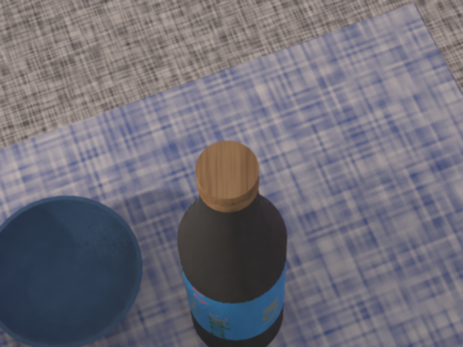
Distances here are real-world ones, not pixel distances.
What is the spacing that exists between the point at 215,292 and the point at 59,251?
181mm

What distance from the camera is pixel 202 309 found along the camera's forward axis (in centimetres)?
67.0

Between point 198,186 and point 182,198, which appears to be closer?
point 198,186

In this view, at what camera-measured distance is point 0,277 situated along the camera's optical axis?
750mm

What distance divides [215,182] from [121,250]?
9.06 inches

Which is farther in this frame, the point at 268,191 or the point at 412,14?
the point at 412,14

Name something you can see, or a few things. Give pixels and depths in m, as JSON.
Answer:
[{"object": "bowl", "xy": [66, 272], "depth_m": 0.766}]

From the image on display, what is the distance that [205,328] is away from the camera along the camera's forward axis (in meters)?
0.71

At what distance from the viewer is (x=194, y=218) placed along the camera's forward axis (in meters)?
0.60

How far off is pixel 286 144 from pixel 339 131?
39 millimetres

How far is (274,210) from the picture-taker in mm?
622

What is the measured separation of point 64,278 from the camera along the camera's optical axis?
764mm

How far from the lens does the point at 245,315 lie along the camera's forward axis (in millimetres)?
662

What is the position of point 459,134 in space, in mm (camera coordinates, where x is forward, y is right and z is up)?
(803, 158, 27)

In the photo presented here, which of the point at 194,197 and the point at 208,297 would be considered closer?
the point at 208,297

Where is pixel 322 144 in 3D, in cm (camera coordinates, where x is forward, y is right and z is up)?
(80.2, 6.3, 2.0)

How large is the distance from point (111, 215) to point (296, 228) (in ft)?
0.41

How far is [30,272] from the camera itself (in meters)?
0.77
